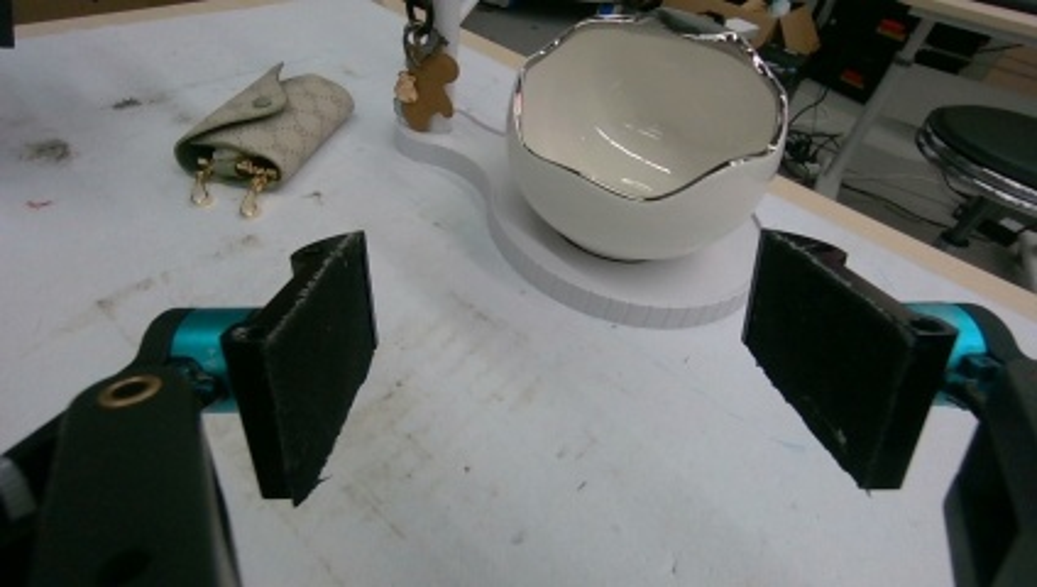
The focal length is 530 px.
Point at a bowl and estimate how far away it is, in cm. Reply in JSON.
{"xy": [649, 135], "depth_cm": 31.8}
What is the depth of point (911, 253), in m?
0.37
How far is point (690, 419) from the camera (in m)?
0.23
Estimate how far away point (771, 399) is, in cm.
24.3
